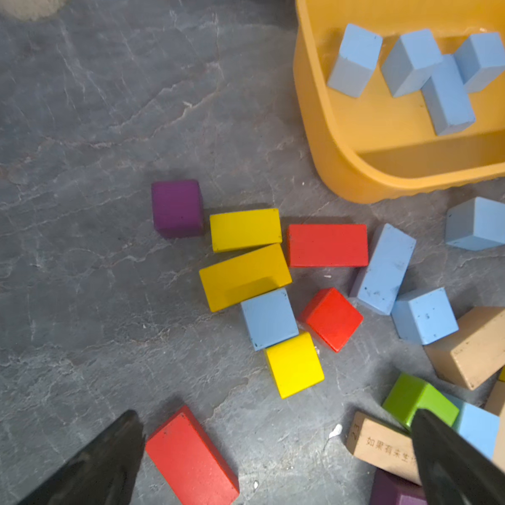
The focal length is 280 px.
Question: How much reach is still needed along the approach axis to get level with the blue cube? [centimeters] Roughly is fine.
Answer: 8 centimetres

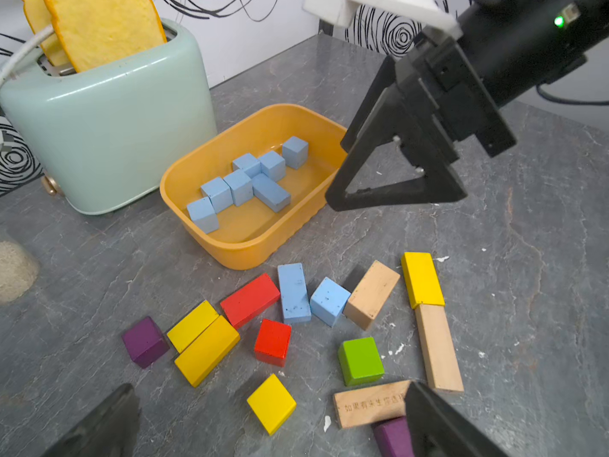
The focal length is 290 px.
Question: How much reach is still needed along the approach axis to get level with the blue oblong block? [centimeters] Roughly is fine.
Answer: 18 centimetres

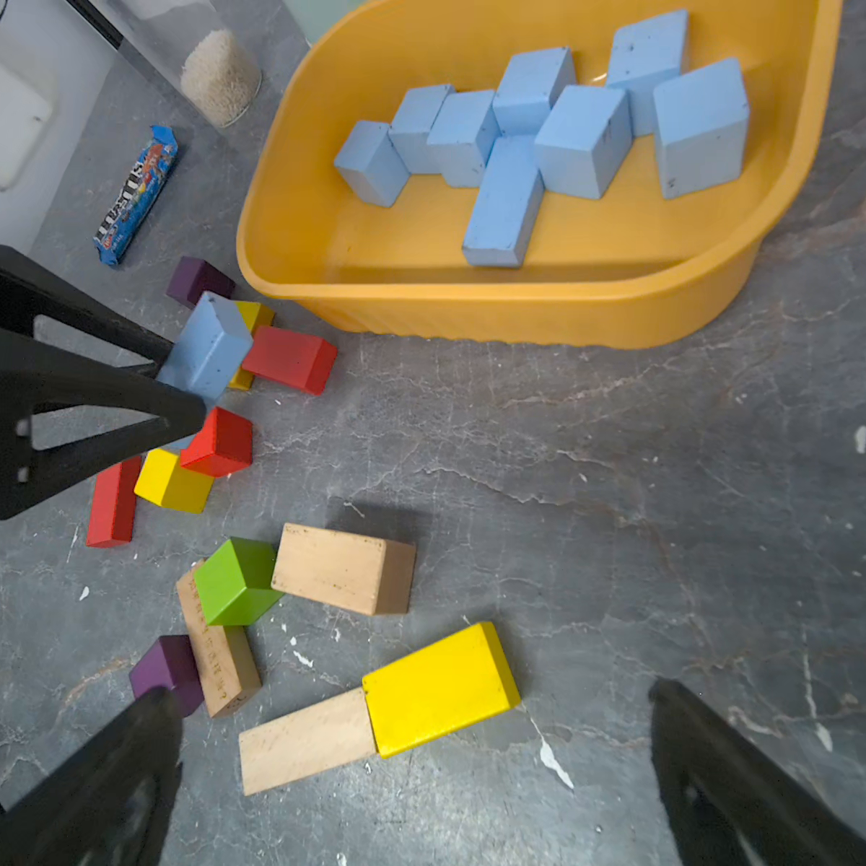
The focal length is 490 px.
Question: How much reach is still needed along the approach axis to get level with the yellow tray at pixel <521, 315>? [centimeters] Roughly is fine.
Answer: 12 centimetres

